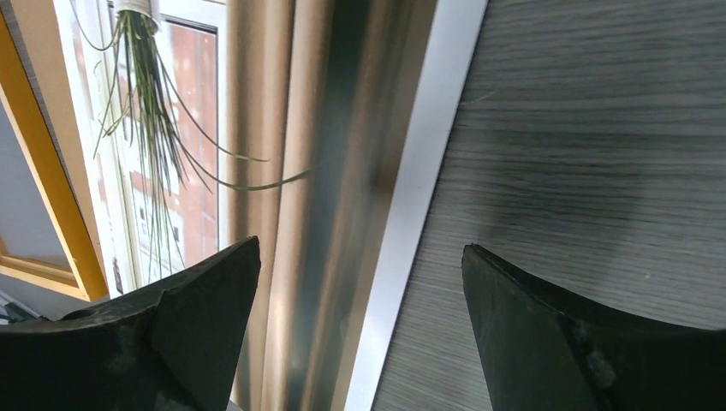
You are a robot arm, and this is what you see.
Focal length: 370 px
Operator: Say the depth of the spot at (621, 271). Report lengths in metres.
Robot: 0.134 metres
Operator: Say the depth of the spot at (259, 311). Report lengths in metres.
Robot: 0.249 metres
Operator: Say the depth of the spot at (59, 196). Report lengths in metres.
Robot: 0.352 metres
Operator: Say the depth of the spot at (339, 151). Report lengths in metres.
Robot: 0.177 metres
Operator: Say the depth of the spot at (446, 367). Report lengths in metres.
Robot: 0.188 metres
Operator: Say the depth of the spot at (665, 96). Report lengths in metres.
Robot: 0.113 metres
